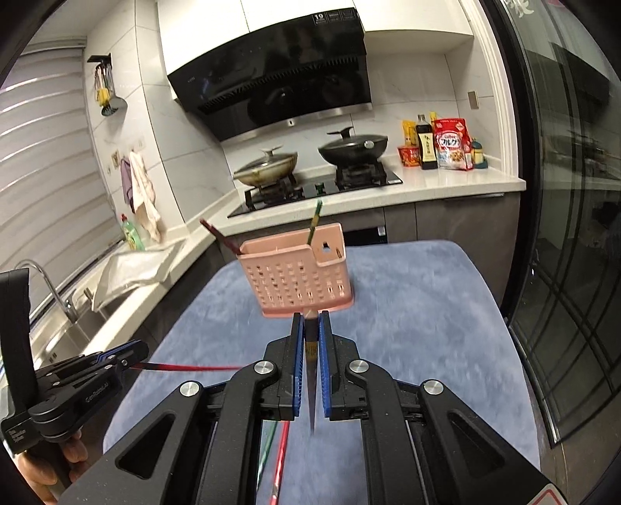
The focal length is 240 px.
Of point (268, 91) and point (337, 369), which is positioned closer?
point (337, 369)

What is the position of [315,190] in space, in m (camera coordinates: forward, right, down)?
(1.034, 0.014, -0.314)

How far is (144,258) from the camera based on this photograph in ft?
2.67

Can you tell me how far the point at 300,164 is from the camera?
133.5cm

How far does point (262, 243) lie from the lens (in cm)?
45.3

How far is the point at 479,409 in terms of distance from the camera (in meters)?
0.21

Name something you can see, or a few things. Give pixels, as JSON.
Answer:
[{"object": "dark chopstick", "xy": [311, 388]}]

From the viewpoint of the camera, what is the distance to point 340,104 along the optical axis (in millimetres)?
1056

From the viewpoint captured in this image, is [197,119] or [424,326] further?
[197,119]

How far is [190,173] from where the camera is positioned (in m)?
1.01

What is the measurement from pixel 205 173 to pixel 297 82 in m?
0.67

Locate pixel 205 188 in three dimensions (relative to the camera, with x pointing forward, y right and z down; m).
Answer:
(1.130, -0.557, -0.381)

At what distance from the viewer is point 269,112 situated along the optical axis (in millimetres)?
1089

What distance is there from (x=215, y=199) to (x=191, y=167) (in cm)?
24.4

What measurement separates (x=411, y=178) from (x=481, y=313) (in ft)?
2.37

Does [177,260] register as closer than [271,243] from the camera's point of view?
No

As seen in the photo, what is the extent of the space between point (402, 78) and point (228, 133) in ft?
3.40

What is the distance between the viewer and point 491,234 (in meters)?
0.80
